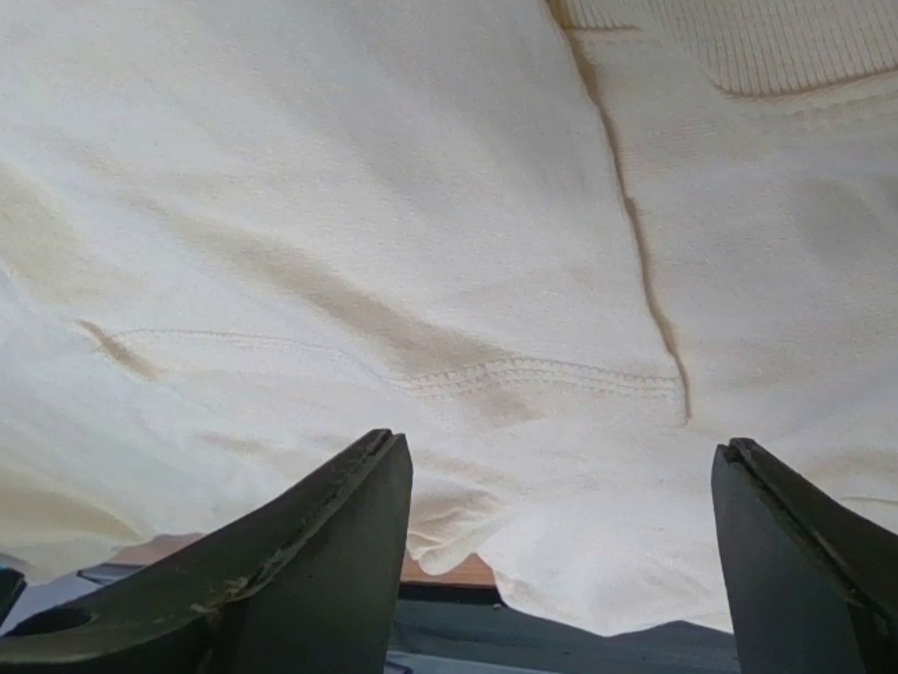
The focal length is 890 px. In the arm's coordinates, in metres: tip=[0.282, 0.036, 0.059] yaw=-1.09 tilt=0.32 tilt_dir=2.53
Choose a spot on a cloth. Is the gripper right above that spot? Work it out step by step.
Cloth: pixel (238, 156)
Where the gripper would land: (624, 237)
Error right in the picture: about -0.082 m
Error up in the picture: about 0.001 m
Picture right, in the arm's axes = (cos(yaw), sin(yaw)) = (cos(-1.09), sin(-1.09)) = (0.462, -0.887)
Picture up, in the arm's axes = (-sin(yaw), cos(yaw)) = (0.887, 0.462)
Move = error right * picture right + error up * picture up = -0.082 * (0.462, -0.887) + 0.001 * (0.887, 0.462) = (-0.037, 0.073) m
New position = tip + move = (0.282, 0.036) + (-0.037, 0.073) = (0.245, 0.109) m
Distance to move = sqrt((-0.037)^2 + 0.073^2) = 0.082 m
Lined up (within 0.02 m)? 0.082 >= 0.02, so no
